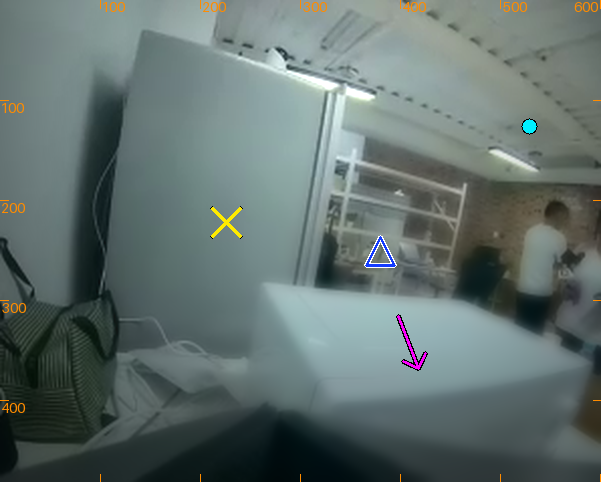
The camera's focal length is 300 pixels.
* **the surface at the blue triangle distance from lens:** 16.6 feet.
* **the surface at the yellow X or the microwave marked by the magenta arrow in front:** The microwave marked by the magenta arrow.
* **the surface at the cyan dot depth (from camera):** 13.2 feet.
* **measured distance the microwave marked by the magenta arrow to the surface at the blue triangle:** 16.1 feet.
